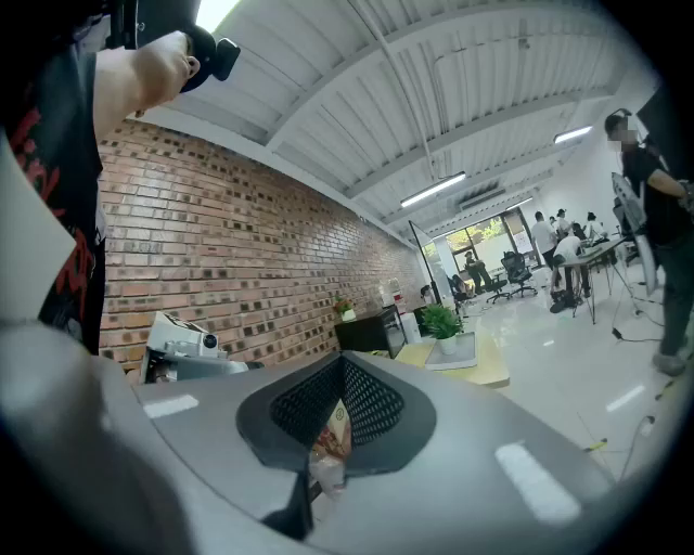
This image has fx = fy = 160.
**Next, the distance between the surface at (407, 164) and the surface at (372, 137). In m, please.**
0.65

**Give a pixel on a plant, and its distance along the optical axis in m.**
(440, 321), 0.74 m

